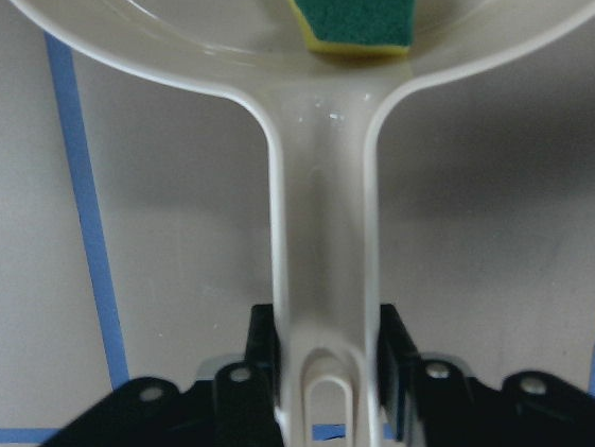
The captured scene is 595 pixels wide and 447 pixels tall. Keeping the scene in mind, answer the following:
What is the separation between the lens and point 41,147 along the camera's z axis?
8.23 inches

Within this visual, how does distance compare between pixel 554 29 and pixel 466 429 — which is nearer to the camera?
pixel 466 429

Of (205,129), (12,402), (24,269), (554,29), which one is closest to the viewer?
(554,29)

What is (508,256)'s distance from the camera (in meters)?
0.224

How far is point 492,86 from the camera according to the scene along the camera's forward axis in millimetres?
199

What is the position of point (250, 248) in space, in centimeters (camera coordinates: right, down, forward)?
(-2.1, 1.1, 22.4)

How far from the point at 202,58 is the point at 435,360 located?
137 millimetres

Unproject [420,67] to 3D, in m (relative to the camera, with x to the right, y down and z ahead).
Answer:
(0.038, -0.048, 0.153)

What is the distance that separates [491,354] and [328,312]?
0.399 ft

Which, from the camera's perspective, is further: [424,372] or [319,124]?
[319,124]

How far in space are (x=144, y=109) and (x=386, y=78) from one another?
0.105 metres

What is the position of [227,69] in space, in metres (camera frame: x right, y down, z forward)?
(-0.026, -0.057, 0.183)

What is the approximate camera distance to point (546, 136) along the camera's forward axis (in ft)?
0.674

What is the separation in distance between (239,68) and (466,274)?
134mm

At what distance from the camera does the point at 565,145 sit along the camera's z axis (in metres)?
0.207

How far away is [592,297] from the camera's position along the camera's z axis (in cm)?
23.0

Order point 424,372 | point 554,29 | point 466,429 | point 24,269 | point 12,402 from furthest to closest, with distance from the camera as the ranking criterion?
1. point 12,402
2. point 24,269
3. point 554,29
4. point 424,372
5. point 466,429

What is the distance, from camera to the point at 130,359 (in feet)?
0.799

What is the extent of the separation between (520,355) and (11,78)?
0.848 feet

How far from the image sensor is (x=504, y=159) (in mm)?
209

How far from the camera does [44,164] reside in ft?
0.694

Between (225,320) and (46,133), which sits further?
(225,320)

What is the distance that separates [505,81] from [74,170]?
18.3 centimetres
